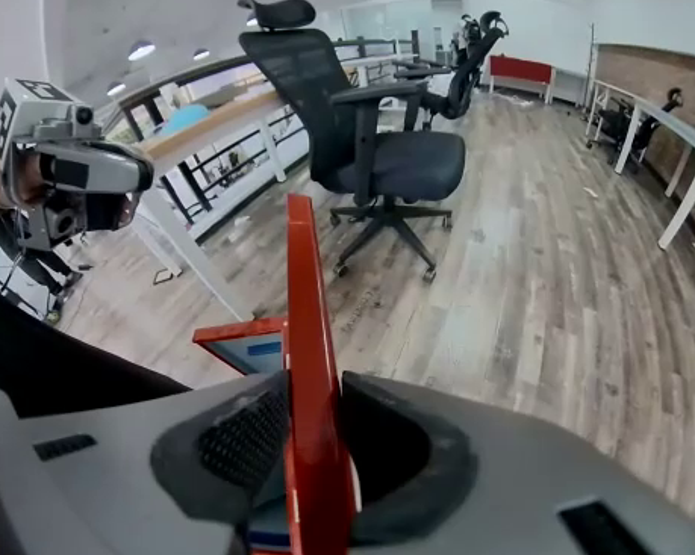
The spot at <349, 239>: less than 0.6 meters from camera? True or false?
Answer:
false
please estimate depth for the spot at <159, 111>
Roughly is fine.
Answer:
88 centimeters
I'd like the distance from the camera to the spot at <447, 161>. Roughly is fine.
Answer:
73 centimeters
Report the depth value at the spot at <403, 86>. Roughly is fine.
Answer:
41 centimeters
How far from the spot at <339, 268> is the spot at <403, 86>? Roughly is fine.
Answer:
74 centimeters
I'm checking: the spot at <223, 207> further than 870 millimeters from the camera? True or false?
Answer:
true
